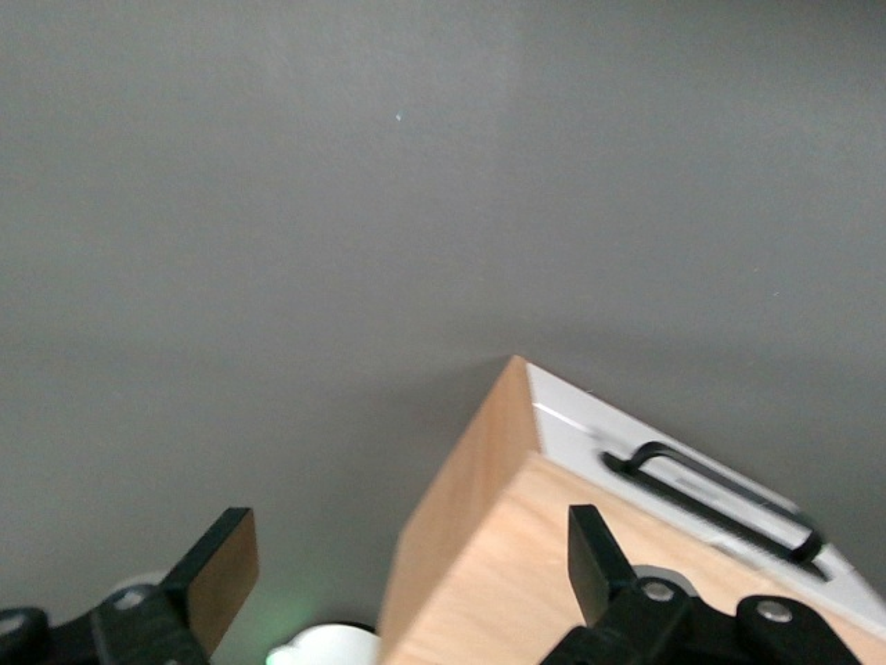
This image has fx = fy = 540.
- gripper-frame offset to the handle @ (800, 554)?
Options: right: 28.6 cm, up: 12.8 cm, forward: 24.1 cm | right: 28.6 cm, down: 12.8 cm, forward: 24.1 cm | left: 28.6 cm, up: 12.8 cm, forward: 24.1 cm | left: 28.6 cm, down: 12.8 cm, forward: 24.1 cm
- right: 28.6 cm, down: 12.8 cm, forward: 24.1 cm
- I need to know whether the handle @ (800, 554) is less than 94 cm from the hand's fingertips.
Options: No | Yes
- Yes
